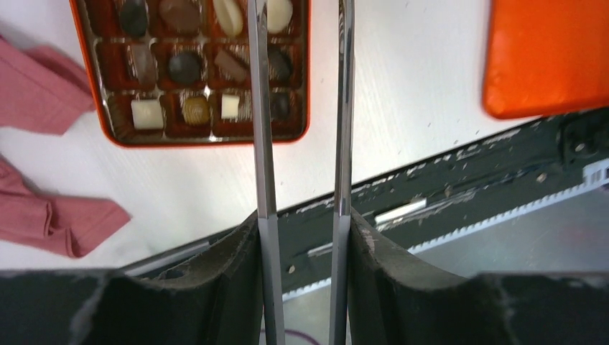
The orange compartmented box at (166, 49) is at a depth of 270 mm.
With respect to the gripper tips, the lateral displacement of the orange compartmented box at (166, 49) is 122 mm left.
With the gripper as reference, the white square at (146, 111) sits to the left.
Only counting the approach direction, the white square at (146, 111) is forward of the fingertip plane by 142 mm.
